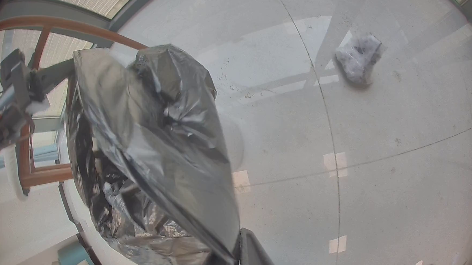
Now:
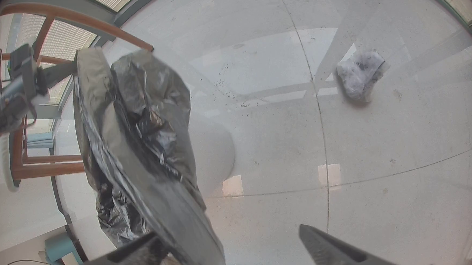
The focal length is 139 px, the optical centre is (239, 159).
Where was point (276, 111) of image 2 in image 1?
[280, 99]
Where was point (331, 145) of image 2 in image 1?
[337, 129]
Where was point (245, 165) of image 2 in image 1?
[254, 154]
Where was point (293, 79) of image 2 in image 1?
[294, 68]
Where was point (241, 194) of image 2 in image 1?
[252, 184]
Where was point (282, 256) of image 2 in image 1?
[297, 242]
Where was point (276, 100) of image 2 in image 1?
[279, 89]
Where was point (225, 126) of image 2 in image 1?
[231, 118]
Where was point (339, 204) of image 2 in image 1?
[348, 186]
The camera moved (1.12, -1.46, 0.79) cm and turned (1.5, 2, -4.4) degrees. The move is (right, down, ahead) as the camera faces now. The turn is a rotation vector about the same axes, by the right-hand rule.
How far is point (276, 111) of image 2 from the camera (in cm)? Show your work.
Same point in image 1: (280, 99)
Lens distortion: small
Corrected for the turn = (280, 99) rotated by (-1.5, -2, 4.4) degrees = (279, 107)
Shift in y = 107 - 111 = -4 px, too small to triangulate
Estimated depth ≈ 31.2 cm
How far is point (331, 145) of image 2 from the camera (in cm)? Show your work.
Same point in image 1: (337, 129)
Lens distortion: too large to triangulate
Estimated depth ≈ 28.6 cm
